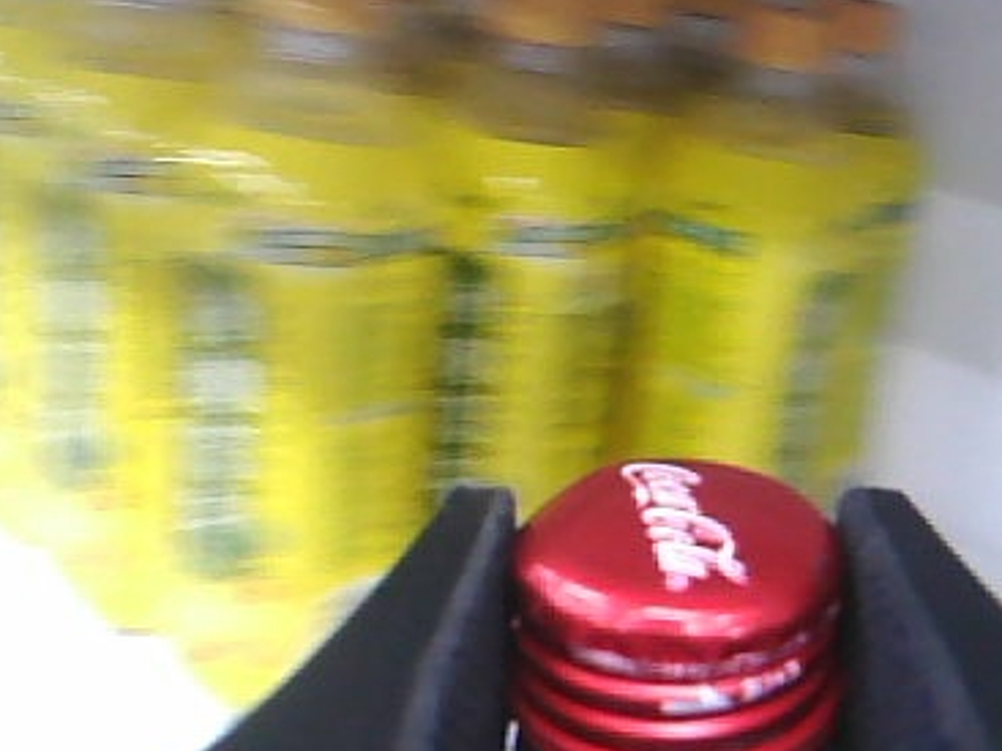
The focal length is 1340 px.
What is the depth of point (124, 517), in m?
0.420
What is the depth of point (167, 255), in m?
0.365
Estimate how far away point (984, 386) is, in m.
0.526
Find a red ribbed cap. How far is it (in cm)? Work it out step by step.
Pixel: (678, 585)
Endpoints: (520, 630), (831, 630)
Size in the image = 831 - 520 = 311 px
Real size ~ 2.4 cm
Depth = focal length * real size / size in the image = 1340 * 2.4 / 311 = 10.3 cm
